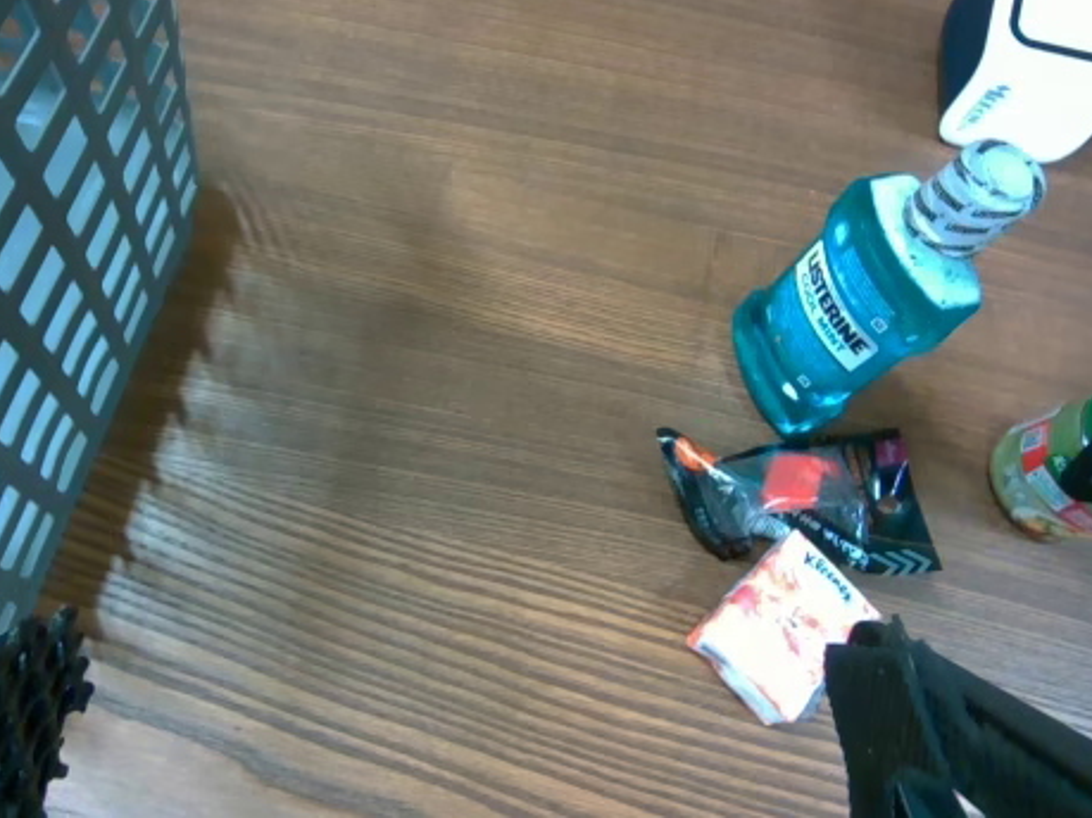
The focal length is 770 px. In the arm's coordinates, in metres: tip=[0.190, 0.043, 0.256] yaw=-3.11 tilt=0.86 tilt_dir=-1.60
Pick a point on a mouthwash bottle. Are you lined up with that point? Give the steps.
Mouthwash bottle: at (862, 307)
Where the gripper would land if lowered straight down: (408, 706)
Gap right in the image ~ 0.184 m
Gap up in the image ~ 0.156 m
Image right, in the arm's axes = (cos(yaw), sin(yaw)) = (cos(-3.11), sin(-3.11)) = (-1.000, -0.032)
Image up, in the arm's axes = (-sin(yaw), cos(yaw)) = (0.032, -1.000)
Move = gap right * image right + gap up * image up = 0.184 * (-1.000, -0.032) + 0.156 * (0.032, -1.000) = (-0.179, -0.162) m
Target = tip + move = (0.190, 0.043) + (-0.179, -0.162) = (0.011, -0.119) m
Distance to move = sqrt((-0.179)**2 + (-0.162)**2) = 0.241 m
Lined up (within 0.02 m)? 0.241 >= 0.02, so no
